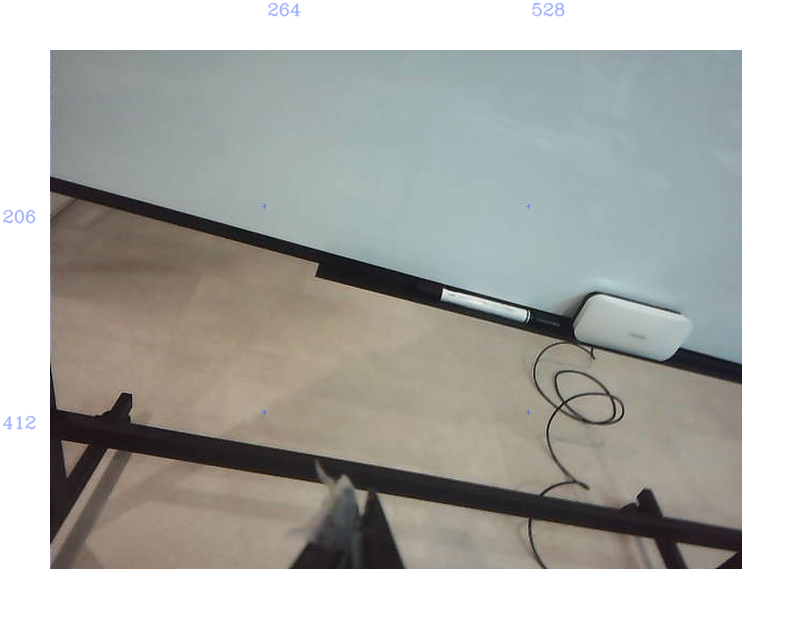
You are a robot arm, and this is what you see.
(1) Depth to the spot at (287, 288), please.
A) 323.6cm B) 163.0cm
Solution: B) 163.0cm
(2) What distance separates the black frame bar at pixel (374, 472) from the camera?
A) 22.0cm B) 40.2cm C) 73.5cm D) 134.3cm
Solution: C) 73.5cm
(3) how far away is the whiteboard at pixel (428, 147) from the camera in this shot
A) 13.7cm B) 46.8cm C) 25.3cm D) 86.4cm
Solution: B) 46.8cm
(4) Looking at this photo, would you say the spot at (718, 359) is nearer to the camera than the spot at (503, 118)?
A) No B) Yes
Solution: A) No
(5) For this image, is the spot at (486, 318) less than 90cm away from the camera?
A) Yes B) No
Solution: A) Yes
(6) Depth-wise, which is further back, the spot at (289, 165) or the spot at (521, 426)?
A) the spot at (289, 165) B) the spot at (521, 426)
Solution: B) the spot at (521, 426)
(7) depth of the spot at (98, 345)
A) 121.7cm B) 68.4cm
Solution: A) 121.7cm
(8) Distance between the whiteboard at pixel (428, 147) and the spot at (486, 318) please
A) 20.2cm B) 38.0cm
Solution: A) 20.2cm
